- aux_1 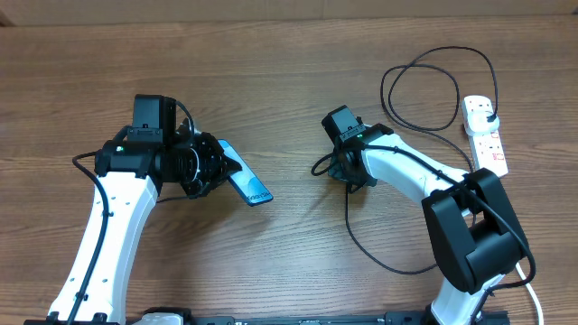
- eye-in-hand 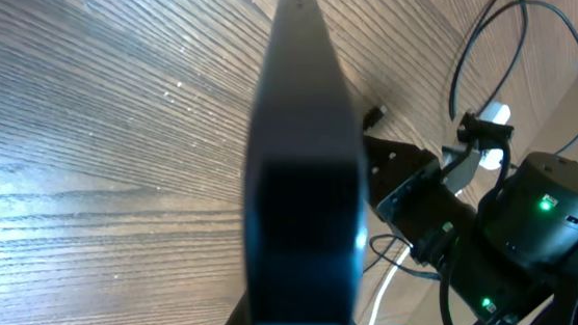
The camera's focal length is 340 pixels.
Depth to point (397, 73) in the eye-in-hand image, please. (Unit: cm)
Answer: The camera is 36.6 centimeters from point (397, 73) in the eye-in-hand image.
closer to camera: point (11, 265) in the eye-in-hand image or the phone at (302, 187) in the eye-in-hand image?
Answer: That would be the phone at (302, 187) in the eye-in-hand image.
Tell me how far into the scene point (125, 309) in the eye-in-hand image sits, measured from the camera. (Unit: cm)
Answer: Roughly 29.0 centimeters from the viewpoint.
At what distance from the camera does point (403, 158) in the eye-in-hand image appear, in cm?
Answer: 28.8 centimeters.
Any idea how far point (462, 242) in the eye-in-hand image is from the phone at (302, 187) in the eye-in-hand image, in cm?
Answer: Looks like 24.8 centimeters.
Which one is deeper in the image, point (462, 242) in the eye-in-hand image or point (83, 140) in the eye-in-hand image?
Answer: Farther: point (462, 242) in the eye-in-hand image
